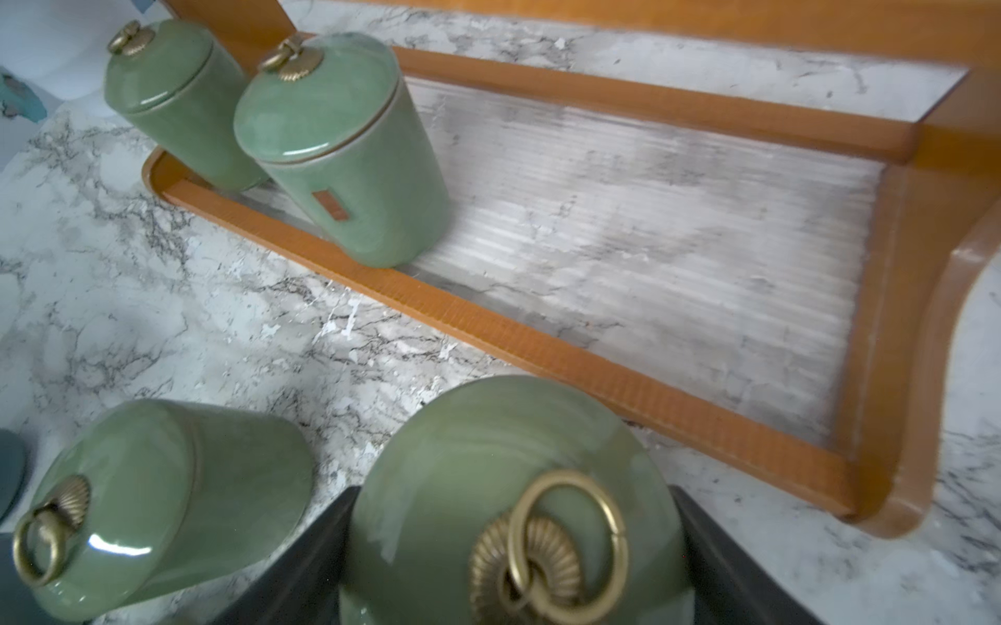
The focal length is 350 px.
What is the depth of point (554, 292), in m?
0.211
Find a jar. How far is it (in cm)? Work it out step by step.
Location: (179, 491)
Edges: (128, 402), (188, 586)
Apparent size = √((188 − 128)² + (586 − 402)²) = 194 px
True size ≈ 7.6 cm
Distance = focal length × true size ÷ apparent size = 350 × 7.6 ÷ 194 = 13.7 cm
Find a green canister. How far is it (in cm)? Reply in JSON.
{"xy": [328, 126], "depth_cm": 14.4}
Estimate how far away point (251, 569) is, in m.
0.193
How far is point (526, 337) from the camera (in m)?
0.183
